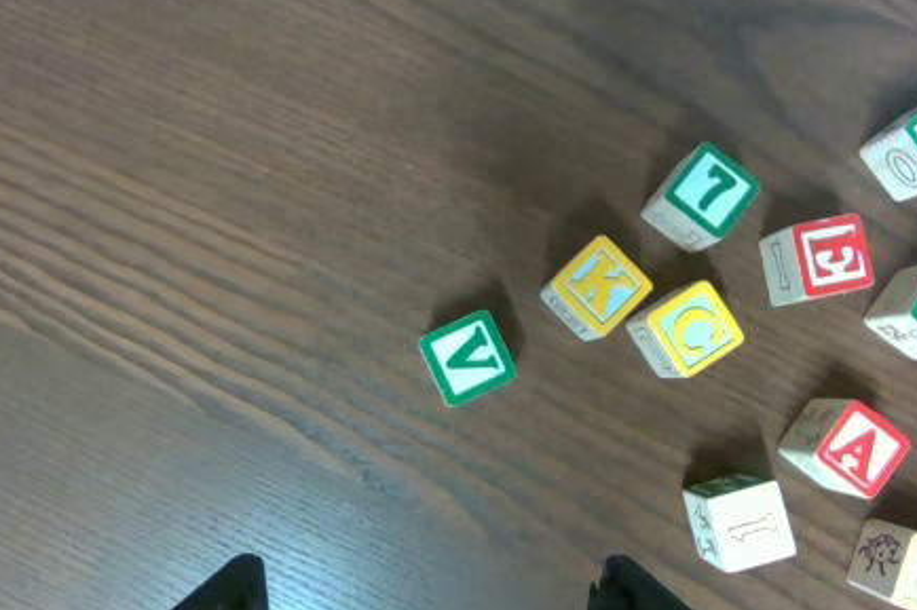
To reach the yellow-faced cube at [685, 330], the hand has to go right.
The green-faced cube at [700, 203] lies to the gripper's right.
From where the picture was taken, the green-faced cube at [700, 203] is about 0.27 m away.
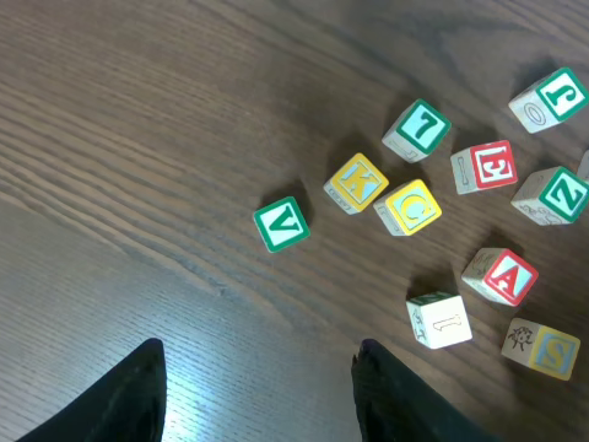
To reach the green-faced cube at [552, 197], the hand has to go right.
The yellow-faced cube at [356, 184] lies to the gripper's right.
From where the picture was taken, the green-faced cube at [552, 197] is about 0.27 m away.
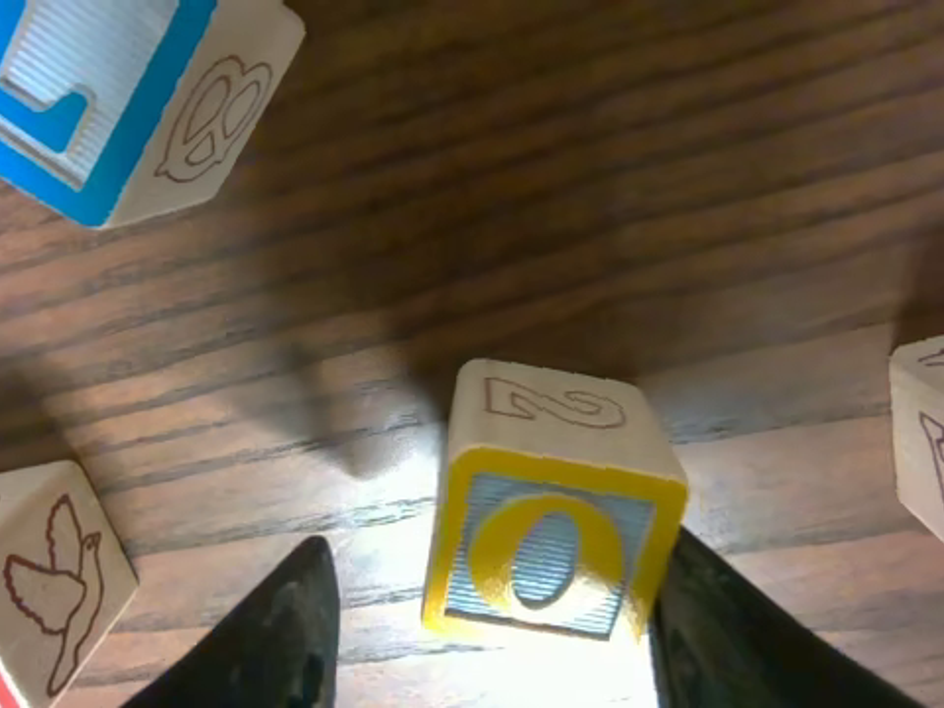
To reach the yellow-faced cube at [565, 492], the hand has to go right.
From where the picture was taken, the yellow-faced cube at [565, 492] is about 0.08 m away.
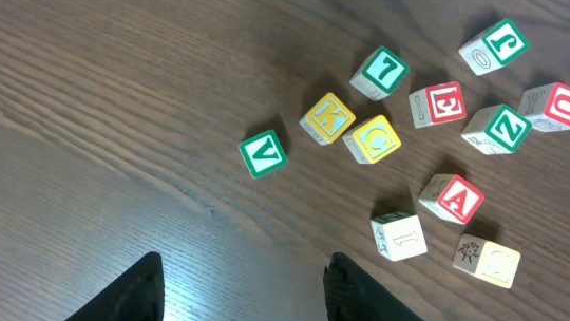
To reach the green-faced cube at [496, 130], the hand has to go right.
From where the picture was taken, the yellow-faced cube at [327, 119] is about 0.27 m away.
